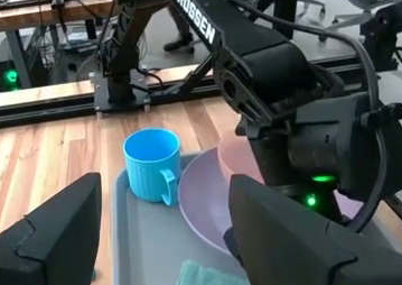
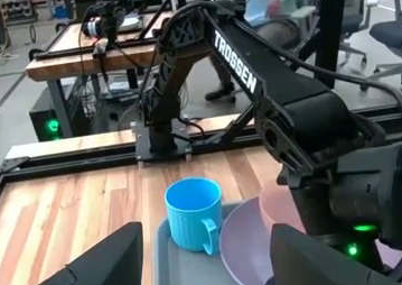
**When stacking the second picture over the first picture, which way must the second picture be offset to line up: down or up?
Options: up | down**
up

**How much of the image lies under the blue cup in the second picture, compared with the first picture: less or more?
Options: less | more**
less

